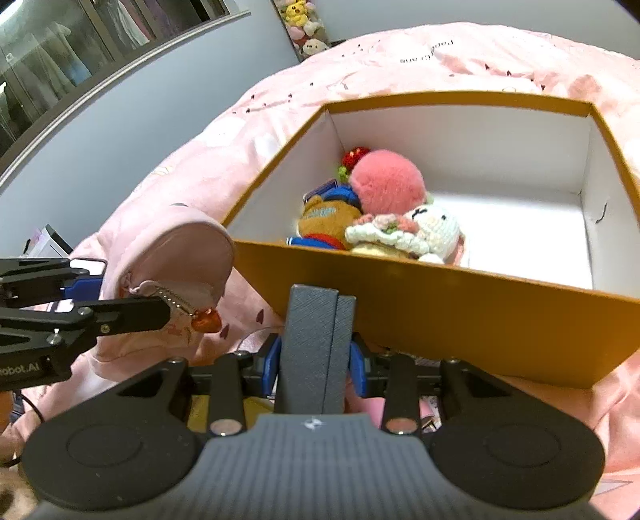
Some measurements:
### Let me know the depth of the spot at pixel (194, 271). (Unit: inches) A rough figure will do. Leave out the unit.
6

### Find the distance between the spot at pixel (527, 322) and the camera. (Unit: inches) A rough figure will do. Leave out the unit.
5

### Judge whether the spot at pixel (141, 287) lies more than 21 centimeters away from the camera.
No.

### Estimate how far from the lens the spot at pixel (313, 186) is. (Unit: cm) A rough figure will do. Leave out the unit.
31

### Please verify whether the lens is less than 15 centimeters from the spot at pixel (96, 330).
Yes.

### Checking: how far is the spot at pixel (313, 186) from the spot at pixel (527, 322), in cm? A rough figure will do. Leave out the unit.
25

